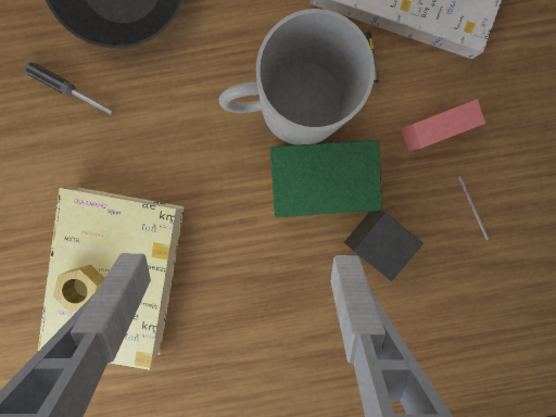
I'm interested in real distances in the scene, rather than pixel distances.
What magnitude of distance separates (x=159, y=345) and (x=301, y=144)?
0.904ft

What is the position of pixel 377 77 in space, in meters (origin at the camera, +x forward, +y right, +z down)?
(0.358, 0.104, -0.137)

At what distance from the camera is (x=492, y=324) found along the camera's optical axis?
1.299 ft

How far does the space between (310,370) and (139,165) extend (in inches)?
11.96

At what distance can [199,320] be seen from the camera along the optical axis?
392mm

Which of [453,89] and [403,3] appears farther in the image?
[453,89]

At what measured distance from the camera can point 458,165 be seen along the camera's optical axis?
380 millimetres

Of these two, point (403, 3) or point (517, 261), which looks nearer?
point (403, 3)

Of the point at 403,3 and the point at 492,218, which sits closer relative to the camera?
the point at 403,3

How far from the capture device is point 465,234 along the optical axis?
38.7 centimetres

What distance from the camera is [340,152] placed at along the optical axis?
347 millimetres

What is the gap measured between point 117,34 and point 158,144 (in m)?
0.117

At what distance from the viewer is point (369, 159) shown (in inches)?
13.70

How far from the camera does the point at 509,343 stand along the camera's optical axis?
0.398 meters

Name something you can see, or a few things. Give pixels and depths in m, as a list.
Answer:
- book (99, 244): 0.350 m
- cube (383, 243): 0.337 m
- sponge (326, 178): 0.349 m
- screwdriver (60, 85): 0.355 m
- mug (308, 76): 0.366 m
- nut (68, 290): 0.344 m

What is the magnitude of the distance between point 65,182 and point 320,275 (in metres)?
0.302

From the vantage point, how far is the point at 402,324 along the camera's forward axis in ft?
1.295

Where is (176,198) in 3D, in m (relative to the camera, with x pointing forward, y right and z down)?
(0.380, -0.113, -0.011)
